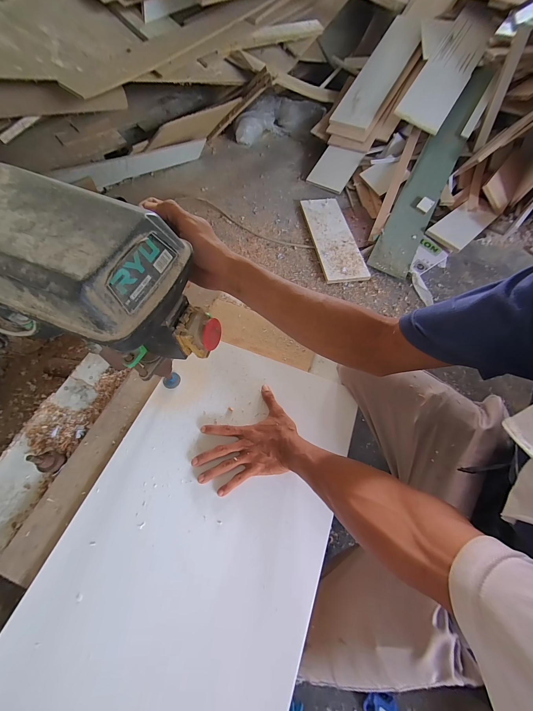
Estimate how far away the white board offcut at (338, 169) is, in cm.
130.8
